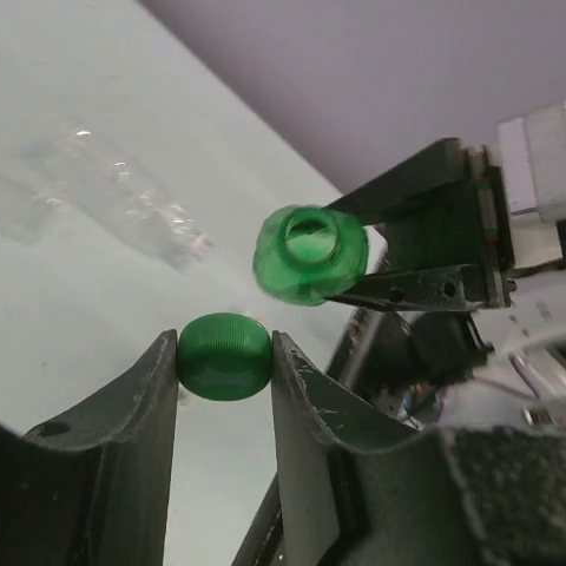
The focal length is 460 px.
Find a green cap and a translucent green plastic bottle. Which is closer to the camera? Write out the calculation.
Green cap: pixel (223, 347), depth ≈ 13.0 cm
Translucent green plastic bottle: pixel (313, 248), depth ≈ 22.2 cm
Comparison: 13.0 < 22.2
Closer: green cap
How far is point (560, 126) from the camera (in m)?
0.16
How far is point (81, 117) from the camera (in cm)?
56.1
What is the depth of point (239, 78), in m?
0.80
